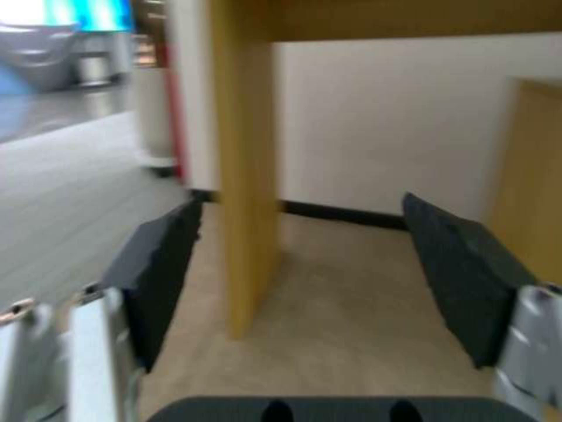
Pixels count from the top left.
**Question:** In terms of distance to the camera, which is greater: the spot at column 88, row 248 or the spot at column 164, row 31? Return JSON.
**Answer:** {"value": "spot at column 164, row 31"}

**Question:** Need depth of the spot at column 308, row 149 from the camera. Use m. Return JSON.
**Answer:** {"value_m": 1.22}

**Question:** Compute the depth of the spot at column 21, row 224 in camera coordinates. Use m. Return JSON.
**Answer:** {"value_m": 1.39}

**Question:** From where this photo was taken, how far away is the spot at column 332, row 144? Use m. Return JSON.
**Answer:** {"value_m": 1.18}

